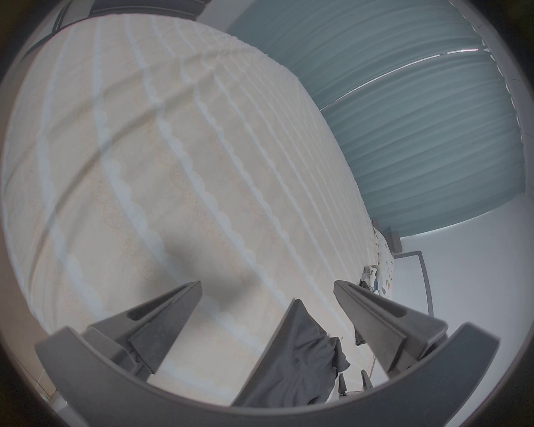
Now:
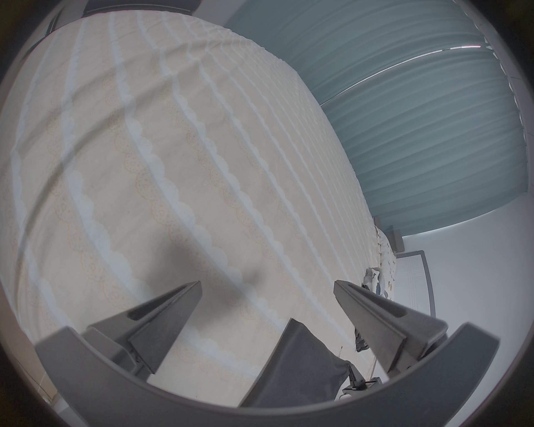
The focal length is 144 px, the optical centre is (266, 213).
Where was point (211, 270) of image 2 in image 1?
[230, 250]
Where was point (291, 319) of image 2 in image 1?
[295, 300]
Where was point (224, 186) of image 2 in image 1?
[240, 181]
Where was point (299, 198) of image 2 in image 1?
[301, 195]
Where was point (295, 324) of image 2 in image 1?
[297, 305]
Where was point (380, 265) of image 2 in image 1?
[377, 264]
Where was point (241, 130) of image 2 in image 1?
[252, 134]
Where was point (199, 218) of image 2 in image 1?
[221, 205]
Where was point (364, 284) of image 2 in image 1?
[362, 280]
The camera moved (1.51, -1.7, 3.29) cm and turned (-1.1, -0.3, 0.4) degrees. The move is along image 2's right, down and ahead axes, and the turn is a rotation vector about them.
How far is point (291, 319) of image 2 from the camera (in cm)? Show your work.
Same point in image 1: (295, 300)
Lens distortion: too large to triangulate
Estimated depth ≈ 19.1 cm
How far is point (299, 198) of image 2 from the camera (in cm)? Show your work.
Same point in image 1: (301, 195)
Lens distortion: small
With the camera's turn undone = (301, 195) rotated by (1.1, 0.3, -0.4) degrees = (302, 192)
Disparity in y = 192 − 198 = -6 px, too small to triangulate
Estimated depth ≈ 28.7 cm
